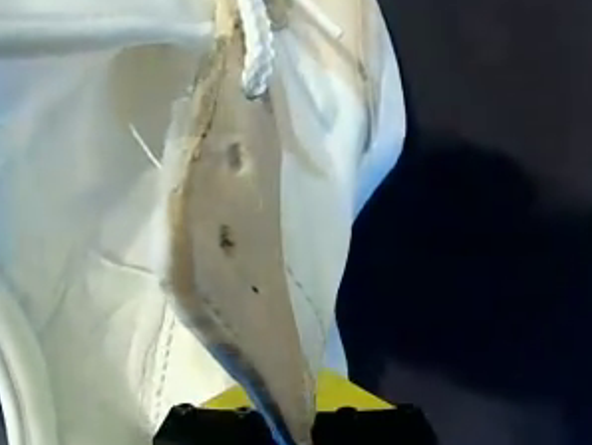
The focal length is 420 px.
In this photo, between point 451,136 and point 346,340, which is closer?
point 451,136

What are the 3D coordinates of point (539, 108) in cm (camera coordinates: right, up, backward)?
(12.8, 6.0, -18.8)

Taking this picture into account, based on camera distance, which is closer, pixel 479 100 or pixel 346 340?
pixel 479 100

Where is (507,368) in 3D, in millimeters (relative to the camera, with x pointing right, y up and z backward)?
(117, -81, -200)

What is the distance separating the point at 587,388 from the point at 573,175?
0.406 feet

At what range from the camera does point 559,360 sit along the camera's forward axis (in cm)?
19.2

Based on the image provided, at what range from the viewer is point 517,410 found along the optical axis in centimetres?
19.9

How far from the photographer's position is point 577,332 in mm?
188

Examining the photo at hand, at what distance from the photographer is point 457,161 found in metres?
0.203

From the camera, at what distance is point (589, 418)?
0.609 feet

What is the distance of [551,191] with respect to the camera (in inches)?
7.46

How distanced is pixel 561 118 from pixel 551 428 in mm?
178

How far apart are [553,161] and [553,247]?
4.5cm

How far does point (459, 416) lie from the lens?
208 mm

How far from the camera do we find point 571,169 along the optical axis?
0.185m

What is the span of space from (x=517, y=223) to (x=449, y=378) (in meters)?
0.092

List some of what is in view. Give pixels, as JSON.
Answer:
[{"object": "white shoe", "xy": [92, 181]}]
